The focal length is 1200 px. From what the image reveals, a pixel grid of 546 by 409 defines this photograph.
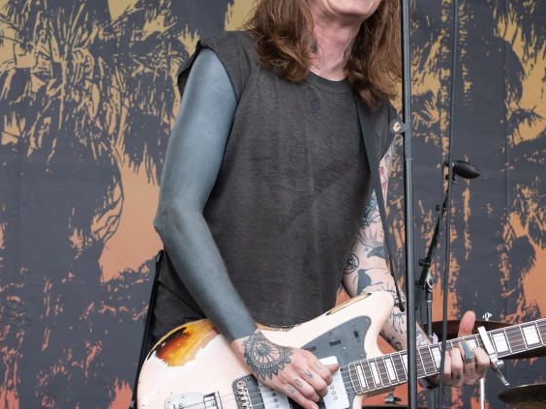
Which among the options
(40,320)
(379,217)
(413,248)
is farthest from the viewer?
(40,320)

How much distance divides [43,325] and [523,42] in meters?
2.70

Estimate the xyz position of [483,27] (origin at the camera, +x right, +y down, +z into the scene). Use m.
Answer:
(1.05, -0.88, 5.93)

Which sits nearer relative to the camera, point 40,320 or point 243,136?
point 243,136

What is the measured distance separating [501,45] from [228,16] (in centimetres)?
138

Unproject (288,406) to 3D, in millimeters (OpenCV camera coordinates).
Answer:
(34, 456, 2751)

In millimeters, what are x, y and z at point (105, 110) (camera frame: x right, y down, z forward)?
(-771, -432, 5535)

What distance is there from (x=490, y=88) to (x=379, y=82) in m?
2.89

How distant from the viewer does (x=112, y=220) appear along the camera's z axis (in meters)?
5.48

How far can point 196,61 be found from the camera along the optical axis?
9.62 ft

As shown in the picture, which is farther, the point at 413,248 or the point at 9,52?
the point at 9,52

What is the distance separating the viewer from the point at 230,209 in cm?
285

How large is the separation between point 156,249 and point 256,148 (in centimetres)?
264

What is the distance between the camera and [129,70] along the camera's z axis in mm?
5584

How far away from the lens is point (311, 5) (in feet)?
10.2

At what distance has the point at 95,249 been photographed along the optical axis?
544 centimetres

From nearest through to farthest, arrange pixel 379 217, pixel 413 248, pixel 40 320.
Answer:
pixel 413 248 → pixel 379 217 → pixel 40 320

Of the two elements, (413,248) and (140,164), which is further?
(140,164)

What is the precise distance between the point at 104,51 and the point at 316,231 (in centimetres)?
291

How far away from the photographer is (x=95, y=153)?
5.50 m

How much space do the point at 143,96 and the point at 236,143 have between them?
2.78 metres

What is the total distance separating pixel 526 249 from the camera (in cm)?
586

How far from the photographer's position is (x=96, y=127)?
552 centimetres
